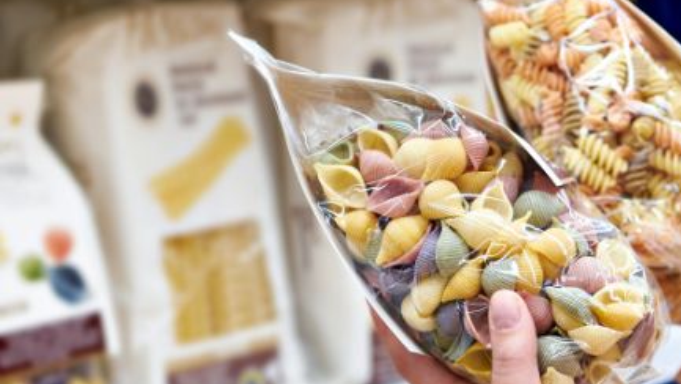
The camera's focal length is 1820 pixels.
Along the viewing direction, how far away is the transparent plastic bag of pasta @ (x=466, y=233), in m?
Roughly 0.766 m.
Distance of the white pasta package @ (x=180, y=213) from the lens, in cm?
Around 111.5 cm.
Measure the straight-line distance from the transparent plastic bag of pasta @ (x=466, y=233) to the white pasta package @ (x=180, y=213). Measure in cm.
My estimate is 39.7 cm.
